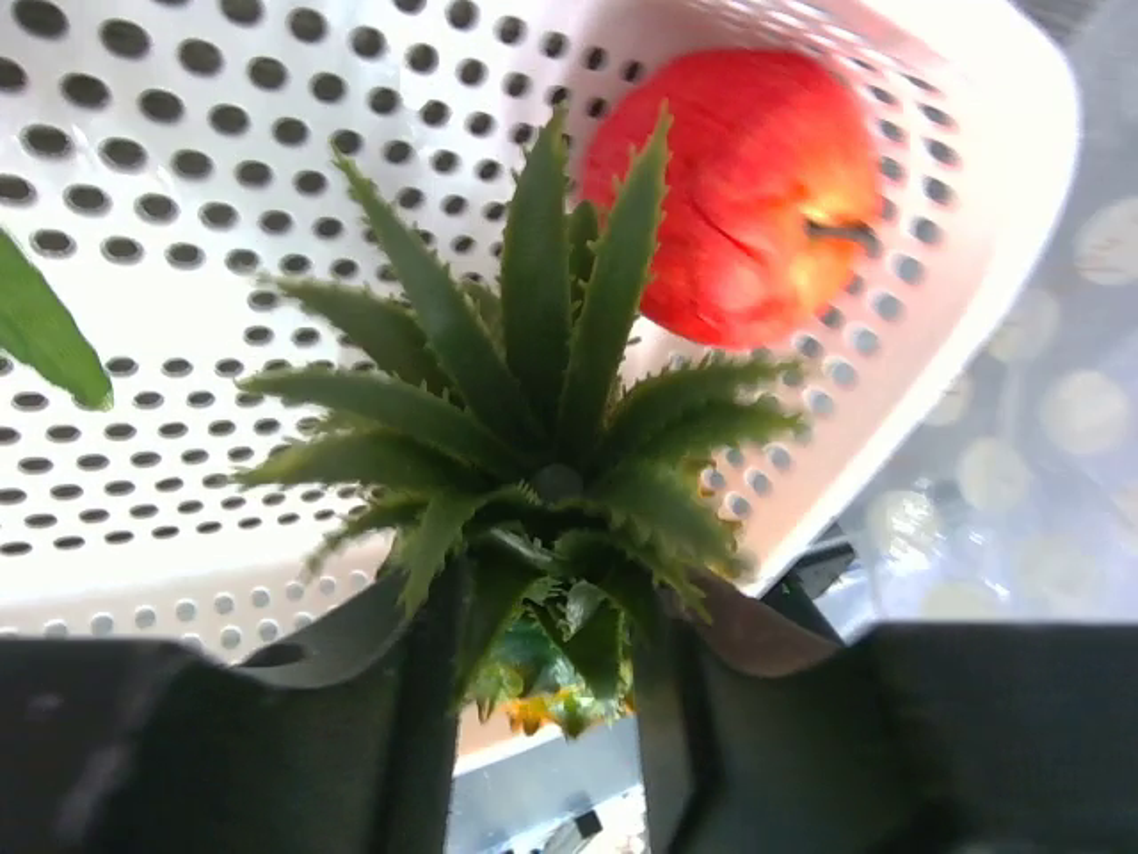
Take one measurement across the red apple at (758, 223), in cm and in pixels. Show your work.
Real span ~ 6.3 cm
Opposite edges: (676, 60), (807, 319)
Apparent span = sqrt((807 - 676)**2 + (319 - 60)**2) = 290 px
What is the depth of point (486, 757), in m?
0.23
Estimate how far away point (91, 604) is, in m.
0.20
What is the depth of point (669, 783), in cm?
9.2
